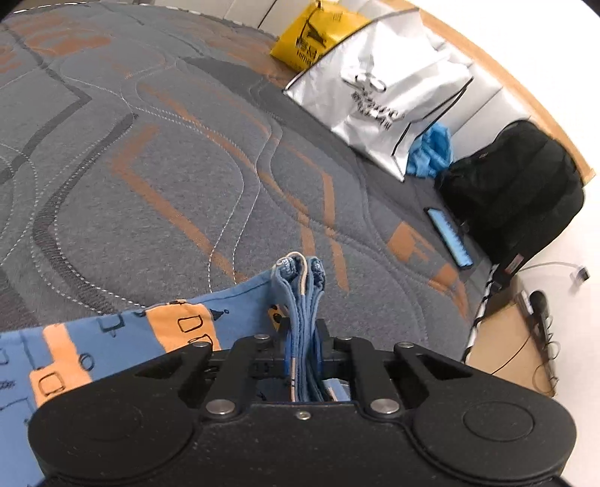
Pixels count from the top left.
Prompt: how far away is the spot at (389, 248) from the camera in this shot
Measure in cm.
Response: It's about 38.7 cm away.

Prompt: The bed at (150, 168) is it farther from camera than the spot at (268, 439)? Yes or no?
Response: yes

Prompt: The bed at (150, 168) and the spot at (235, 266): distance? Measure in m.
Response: Close to 0.128 m.

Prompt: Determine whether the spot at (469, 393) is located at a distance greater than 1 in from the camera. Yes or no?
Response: yes

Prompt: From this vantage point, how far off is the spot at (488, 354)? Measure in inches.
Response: Somewhere near 31.6 in.

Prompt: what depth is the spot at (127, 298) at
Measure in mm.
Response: It's roughly 158 mm from the lens.

